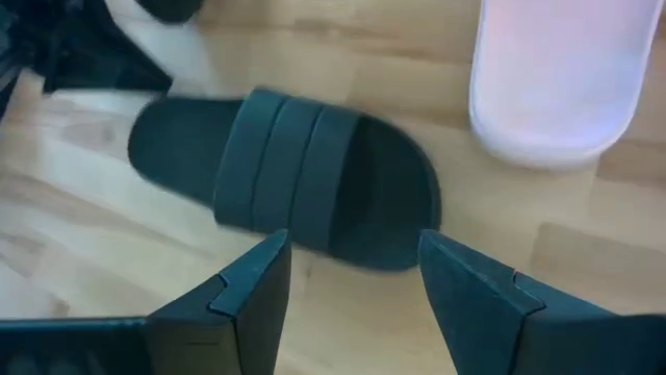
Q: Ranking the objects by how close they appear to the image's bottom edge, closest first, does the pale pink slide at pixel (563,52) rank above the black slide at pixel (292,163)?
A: no
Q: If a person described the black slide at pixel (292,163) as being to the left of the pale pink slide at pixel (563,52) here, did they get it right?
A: yes
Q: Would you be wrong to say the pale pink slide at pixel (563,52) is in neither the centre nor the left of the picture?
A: no
